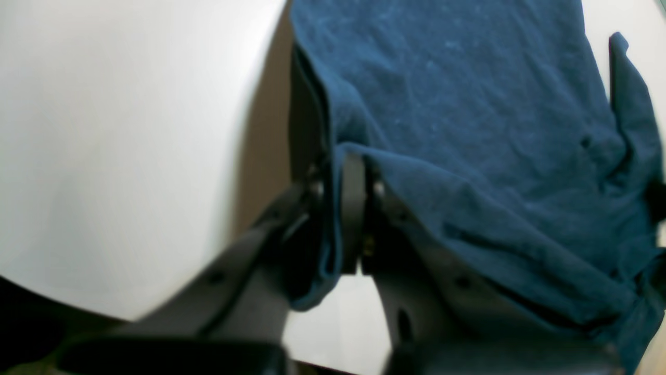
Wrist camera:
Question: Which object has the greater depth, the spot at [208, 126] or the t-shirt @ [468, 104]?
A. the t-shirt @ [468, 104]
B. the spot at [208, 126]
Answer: A

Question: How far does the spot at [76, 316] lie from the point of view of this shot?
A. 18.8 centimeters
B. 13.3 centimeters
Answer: B

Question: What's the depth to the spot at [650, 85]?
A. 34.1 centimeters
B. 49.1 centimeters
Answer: A

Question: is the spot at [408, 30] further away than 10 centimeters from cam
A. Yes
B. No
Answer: A

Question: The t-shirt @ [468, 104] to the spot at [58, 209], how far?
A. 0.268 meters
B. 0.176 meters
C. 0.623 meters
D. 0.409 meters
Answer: A

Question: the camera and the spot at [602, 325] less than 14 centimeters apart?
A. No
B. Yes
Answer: A

